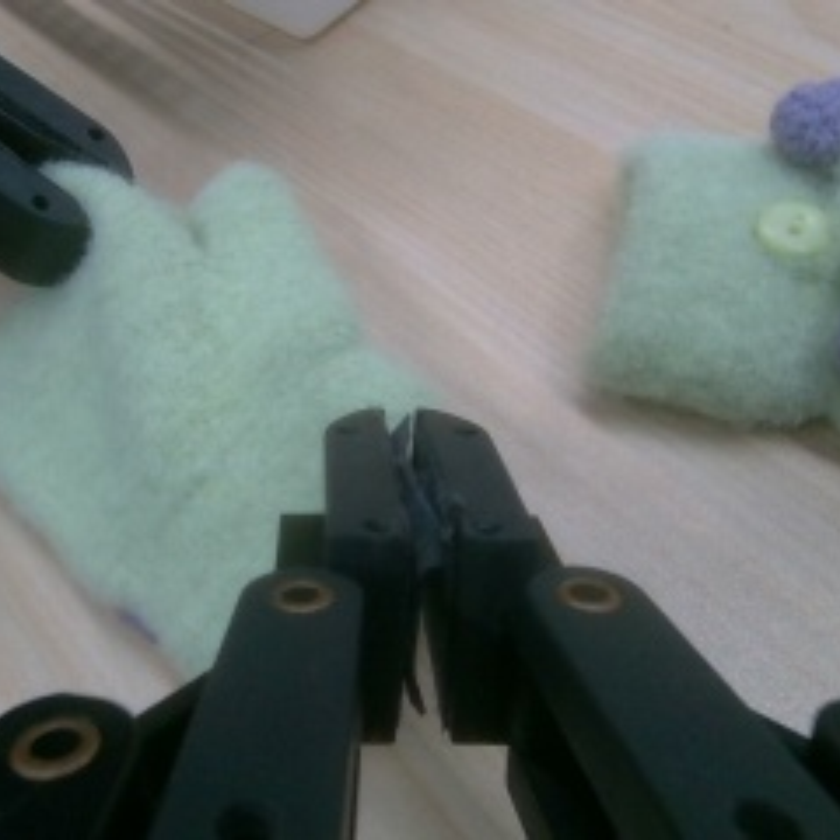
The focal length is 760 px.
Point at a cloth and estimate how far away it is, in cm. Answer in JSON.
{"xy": [162, 379], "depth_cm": 12.8}
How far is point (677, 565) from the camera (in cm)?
12.2
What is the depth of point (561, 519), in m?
0.13
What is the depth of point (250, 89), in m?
0.21
